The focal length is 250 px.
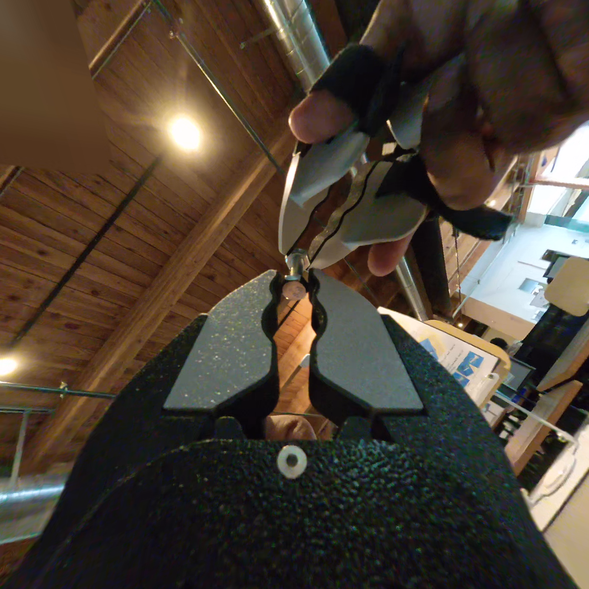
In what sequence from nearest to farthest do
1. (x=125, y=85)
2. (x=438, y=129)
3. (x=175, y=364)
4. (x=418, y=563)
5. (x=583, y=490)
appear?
(x=418, y=563) → (x=175, y=364) → (x=438, y=129) → (x=583, y=490) → (x=125, y=85)

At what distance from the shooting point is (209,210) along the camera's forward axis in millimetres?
2426

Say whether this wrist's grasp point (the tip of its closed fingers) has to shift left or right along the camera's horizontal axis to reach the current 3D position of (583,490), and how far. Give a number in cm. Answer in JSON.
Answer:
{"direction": "right", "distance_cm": 41.2}

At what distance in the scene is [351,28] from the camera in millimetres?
1847

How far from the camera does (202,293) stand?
110.83 inches

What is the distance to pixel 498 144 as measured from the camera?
0.320ft

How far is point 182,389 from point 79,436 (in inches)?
150.25

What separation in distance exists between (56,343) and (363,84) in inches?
118.81

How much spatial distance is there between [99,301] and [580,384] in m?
3.385

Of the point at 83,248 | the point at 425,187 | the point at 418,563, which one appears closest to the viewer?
the point at 418,563

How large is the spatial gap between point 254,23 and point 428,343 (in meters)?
2.799

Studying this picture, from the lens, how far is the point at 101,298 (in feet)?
7.335

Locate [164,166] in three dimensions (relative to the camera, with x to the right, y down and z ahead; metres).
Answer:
(-1.094, -1.081, 2.086)

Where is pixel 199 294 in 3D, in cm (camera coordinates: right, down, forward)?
(-107.4, -0.5, 280.5)

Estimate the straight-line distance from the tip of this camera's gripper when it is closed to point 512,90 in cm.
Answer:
11.2

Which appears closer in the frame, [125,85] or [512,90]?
[512,90]

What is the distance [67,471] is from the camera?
8.761ft

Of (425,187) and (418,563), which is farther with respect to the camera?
(425,187)

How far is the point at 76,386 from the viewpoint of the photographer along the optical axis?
7.713ft

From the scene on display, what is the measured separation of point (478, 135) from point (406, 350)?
3.49 inches

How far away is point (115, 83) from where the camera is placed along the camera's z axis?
1.701m

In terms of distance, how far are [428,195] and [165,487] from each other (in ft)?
0.483

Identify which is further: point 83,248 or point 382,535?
point 83,248

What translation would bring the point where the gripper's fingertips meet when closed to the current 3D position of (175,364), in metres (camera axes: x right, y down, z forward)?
(-0.036, 0.031, -0.069)

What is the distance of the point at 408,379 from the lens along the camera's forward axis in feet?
0.236

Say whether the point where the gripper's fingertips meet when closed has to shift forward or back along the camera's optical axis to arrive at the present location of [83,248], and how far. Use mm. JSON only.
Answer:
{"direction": "forward", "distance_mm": 1850}

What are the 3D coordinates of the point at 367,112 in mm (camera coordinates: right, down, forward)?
(34, -85, 115)
